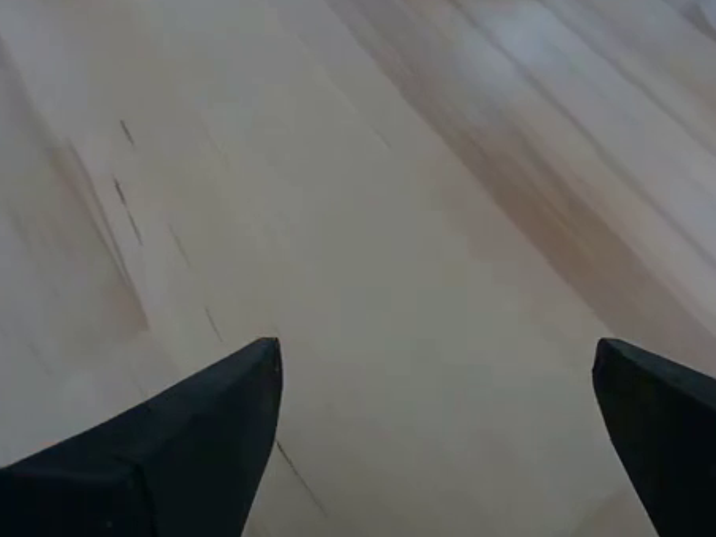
Q1. quick q: the point at (495, 458) under 2 in from the cam? Return a boolean.
A1. false

Q2. At what distance from the camera does the point at (444, 211) appear? A rough figure will do.
A2. roughly 7 in

Q3. Estimate the camera's range to the point at (626, 205). A rough figure will do.
A3. roughly 7 in

Q4. Please report the distance between the lens and the point at (566, 258). A rough figure will do.
A4. roughly 6 in

Q5. Give the 3D distance separating the point at (444, 211) and the point at (116, 152). A rough figure will do.
A5. roughly 4 in

Q6. How far is the point at (116, 152) from me, looking through this camera? A rough figure will do.
A6. roughly 7 in

Q7. What's the depth of the point at (647, 186) in this frame? A rough figure will do.
A7. roughly 7 in

